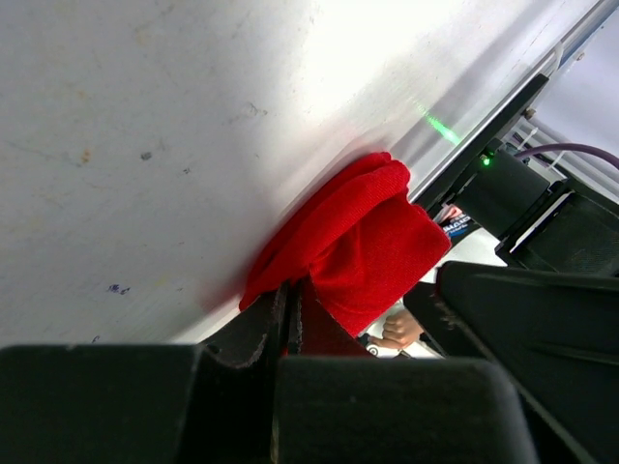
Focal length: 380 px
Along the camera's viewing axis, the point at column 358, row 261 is 145 millimetres out.
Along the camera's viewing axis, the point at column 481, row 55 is 155 millimetres out.
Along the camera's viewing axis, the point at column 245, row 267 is 123 millimetres out.
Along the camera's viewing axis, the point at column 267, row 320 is 93 millimetres out.
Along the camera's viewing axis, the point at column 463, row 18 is 113 millimetres out.
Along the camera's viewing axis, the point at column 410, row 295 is 189 millimetres out.
